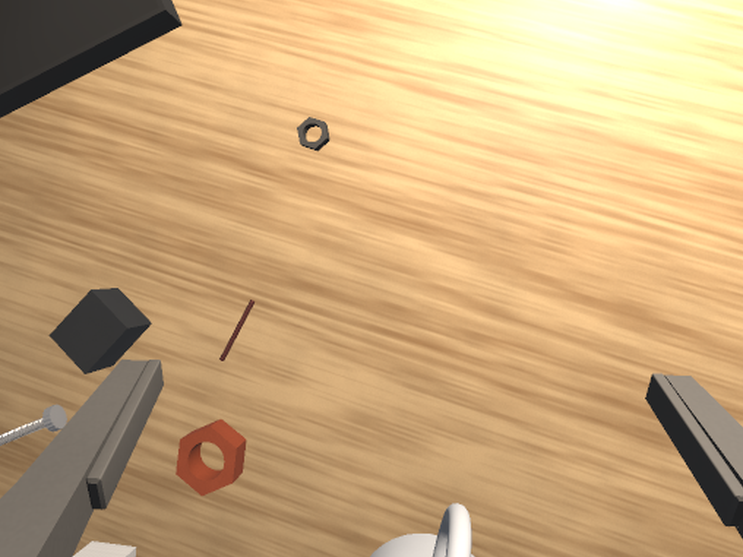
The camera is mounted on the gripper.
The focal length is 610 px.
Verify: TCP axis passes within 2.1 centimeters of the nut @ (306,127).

nope

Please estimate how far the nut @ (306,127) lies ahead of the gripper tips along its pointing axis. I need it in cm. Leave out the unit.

24.1

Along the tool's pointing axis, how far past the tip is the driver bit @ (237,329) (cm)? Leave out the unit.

19.5

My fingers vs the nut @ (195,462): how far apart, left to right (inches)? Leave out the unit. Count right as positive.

-4.0

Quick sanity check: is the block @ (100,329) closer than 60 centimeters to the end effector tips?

yep

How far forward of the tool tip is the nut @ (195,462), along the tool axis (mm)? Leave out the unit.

158

